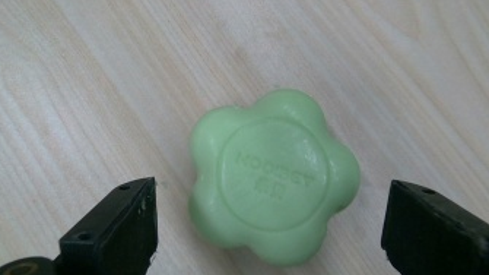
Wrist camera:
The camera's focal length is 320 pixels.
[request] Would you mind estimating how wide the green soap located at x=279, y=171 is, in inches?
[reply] Around 2.3 inches, I'd say.
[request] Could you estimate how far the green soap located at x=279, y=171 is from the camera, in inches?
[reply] 4.3 inches from the camera.
